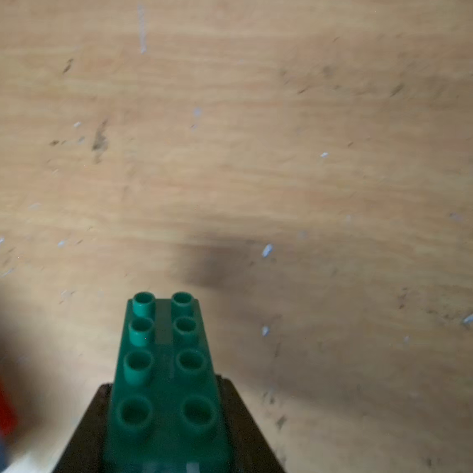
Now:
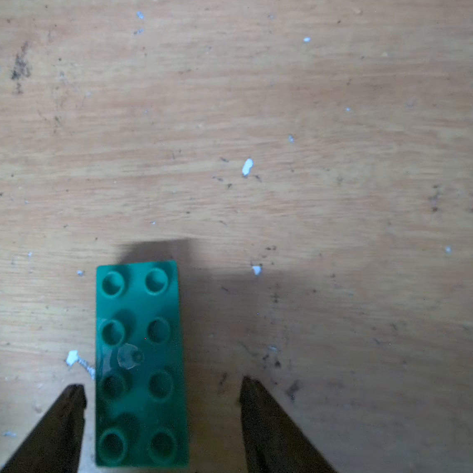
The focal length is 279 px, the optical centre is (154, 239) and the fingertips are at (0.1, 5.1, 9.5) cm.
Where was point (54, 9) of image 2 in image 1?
[129, 95]
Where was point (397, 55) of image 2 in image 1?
[391, 179]
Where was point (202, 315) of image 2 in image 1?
[221, 358]
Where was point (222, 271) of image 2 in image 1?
[239, 327]
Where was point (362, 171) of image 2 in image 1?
[351, 268]
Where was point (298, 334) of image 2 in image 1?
[289, 382]
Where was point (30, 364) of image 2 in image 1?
[95, 373]
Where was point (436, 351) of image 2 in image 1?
[387, 410]
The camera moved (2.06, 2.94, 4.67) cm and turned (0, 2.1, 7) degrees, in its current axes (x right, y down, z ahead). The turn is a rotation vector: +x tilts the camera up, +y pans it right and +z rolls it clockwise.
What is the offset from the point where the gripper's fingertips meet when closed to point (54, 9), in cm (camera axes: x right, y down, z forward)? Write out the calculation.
In image 1: (129, 95)
Lens distortion: small
With the camera's turn undone = (129, 95) rotated by (0, -2.1, -7) degrees = (101, 99)
Disparity in y = 99 - 9 = 90 px
Pixels from centre = 99 - 239 = -140 px
Depth = (focal length · move down - pixels from centre · move ahead) / disparity = (279 · 2.94 - (-140) · 4.67) / 90 = (820.26 - (-653.8)) / 90 = 1474.06 / 90 = 16.4 cm
Right of the camera ≈ -5.9 cm
Down from the camera ≈ -12.6 cm
Offset = (right, down, depth) - fingertips = (-5.9, -12.6, 16.4) - (0.1, 5.1, 9.5) = (-6.0, -17.7, 6.9) cm
Would closing now pinch that exact spot? no
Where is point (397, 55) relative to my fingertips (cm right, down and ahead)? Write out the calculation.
In image 1: (391, 179)
Lens distortion: small
With the camera's turn undone = (391, 179) rotated by (0, -2.1, -7) degrees = (365, 154)
Disparity in y = 154 - 55 = 99 px
Pixels from centre = 154 - 239 = -85 px
Depth = (focal length · move down - pixels from centre · move ahead) / disparity = (279 · 2.94 - (-85) · 4.67) / 99 = (820.26 - (-396.95)) / 99 = 1217.21 / 99 = 12.3 cm
Right of the camera ≈ 10.7 cm
Down from the camera ≈ -7.6 cm
Offset = (right, down, depth) - fingertips = (10.7, -7.6, 12.3) - (0.1, 5.1, 9.5) = (10.6, -12.7, 2.8) cm
Would closing now pinch that exact spot? no
